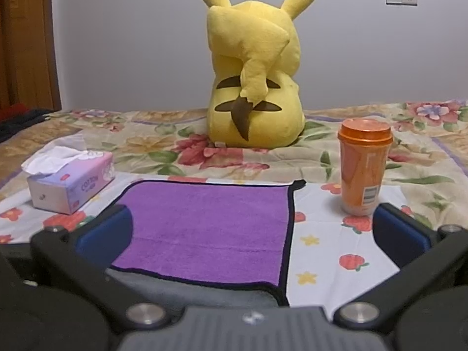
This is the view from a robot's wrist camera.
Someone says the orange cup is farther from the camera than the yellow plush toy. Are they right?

no

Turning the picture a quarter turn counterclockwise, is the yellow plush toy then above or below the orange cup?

below

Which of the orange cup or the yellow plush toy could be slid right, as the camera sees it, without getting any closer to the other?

the orange cup

